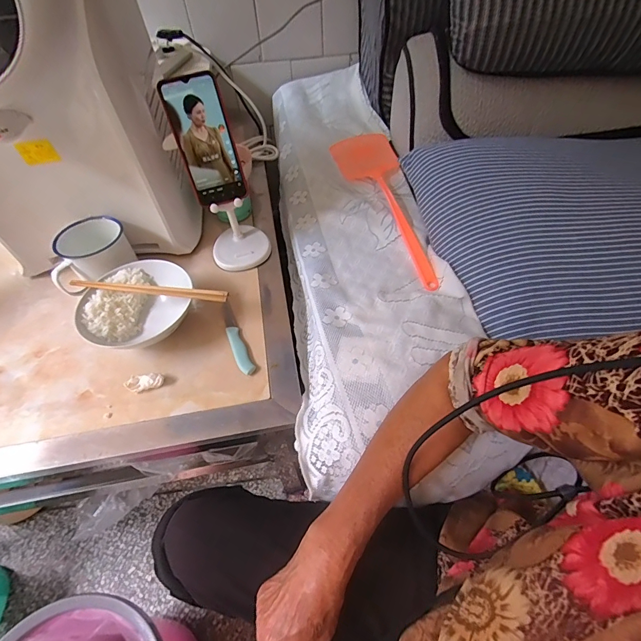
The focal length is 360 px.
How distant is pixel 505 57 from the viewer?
1.931ft

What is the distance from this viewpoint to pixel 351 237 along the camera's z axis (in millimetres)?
636

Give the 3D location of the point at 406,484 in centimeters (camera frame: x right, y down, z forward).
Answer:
(8.4, 15.9, 35.0)

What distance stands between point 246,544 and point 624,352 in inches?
14.94

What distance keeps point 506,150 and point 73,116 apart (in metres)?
0.685

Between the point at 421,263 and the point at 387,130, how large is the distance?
1.330 feet

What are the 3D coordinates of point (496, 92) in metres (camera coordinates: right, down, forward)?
(0.308, -0.399, 0.630)

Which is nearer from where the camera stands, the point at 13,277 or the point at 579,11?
the point at 579,11

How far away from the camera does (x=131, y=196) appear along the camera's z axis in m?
0.541

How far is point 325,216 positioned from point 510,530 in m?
0.535

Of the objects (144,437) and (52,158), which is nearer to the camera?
(144,437)

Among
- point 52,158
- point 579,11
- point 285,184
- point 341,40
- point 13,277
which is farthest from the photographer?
point 341,40

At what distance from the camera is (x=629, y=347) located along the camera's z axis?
0.221 meters

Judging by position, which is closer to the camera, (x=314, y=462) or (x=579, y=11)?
(x=314, y=462)

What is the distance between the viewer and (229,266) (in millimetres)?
600

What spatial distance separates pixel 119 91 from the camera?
446 mm

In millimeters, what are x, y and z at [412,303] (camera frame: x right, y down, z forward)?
(131, -24, 512)

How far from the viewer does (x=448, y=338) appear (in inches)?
18.41

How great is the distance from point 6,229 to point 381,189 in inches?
24.54

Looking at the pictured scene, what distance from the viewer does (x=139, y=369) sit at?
0.494 meters

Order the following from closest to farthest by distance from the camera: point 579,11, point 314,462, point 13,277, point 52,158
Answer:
point 314,462, point 52,158, point 579,11, point 13,277

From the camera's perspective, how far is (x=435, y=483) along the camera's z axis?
409mm

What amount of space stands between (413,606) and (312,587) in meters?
0.124
